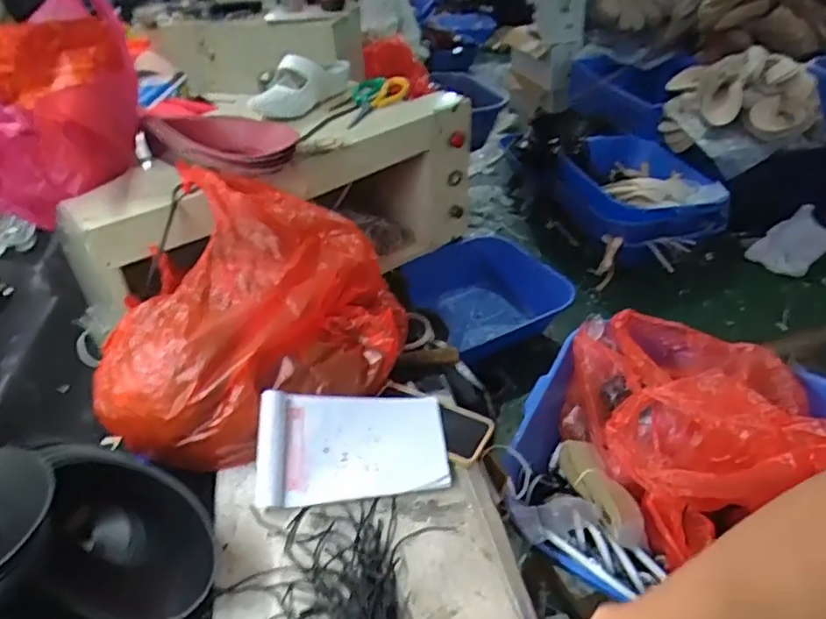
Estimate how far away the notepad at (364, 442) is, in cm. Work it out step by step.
Endpoints: (256, 449), (447, 449)
Actual size ≈ 23.2 cm
Size in pixels = 447 - 256 = 191 px
Focal length ≈ 590 px
Distance from the camera = focal length · actual size / size in pixels = 590 · 23.2 / 191 = 71.7 cm
